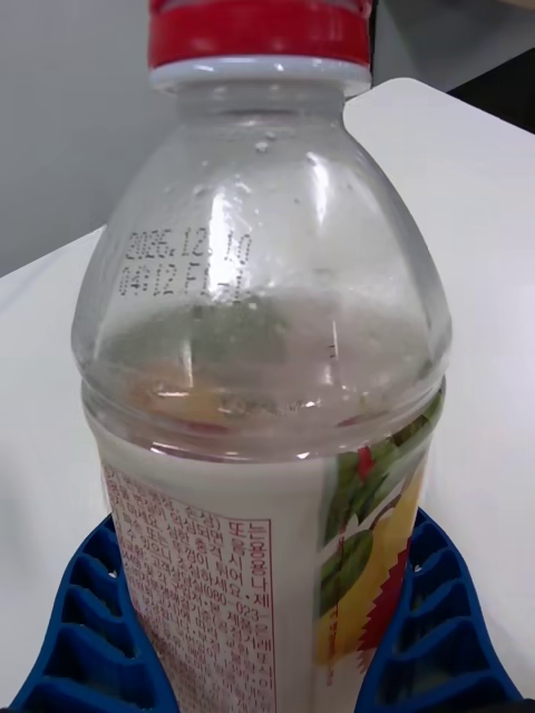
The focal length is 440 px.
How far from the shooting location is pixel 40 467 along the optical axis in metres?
0.531

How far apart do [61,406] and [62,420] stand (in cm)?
2.3

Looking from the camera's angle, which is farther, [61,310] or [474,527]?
[61,310]

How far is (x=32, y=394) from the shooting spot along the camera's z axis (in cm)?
59.6

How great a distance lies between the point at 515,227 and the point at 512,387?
26.7 centimetres

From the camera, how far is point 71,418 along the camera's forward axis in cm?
56.9

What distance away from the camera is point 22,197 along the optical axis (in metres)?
1.167

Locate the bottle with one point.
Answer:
(269, 367)

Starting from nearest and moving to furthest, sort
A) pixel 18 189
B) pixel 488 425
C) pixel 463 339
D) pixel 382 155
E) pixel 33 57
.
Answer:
pixel 488 425
pixel 463 339
pixel 382 155
pixel 33 57
pixel 18 189

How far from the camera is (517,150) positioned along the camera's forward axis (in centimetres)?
71.5

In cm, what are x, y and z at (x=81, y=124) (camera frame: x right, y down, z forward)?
(-47.7, -62.2, 114.2)

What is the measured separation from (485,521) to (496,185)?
52.0cm

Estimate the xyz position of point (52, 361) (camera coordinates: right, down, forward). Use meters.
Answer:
(-0.302, 0.002, 0.627)

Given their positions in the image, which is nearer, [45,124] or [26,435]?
[26,435]

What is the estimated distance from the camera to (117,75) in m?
1.121

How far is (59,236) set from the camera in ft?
4.252

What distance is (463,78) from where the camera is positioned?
1955mm

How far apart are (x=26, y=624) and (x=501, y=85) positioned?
8.486ft
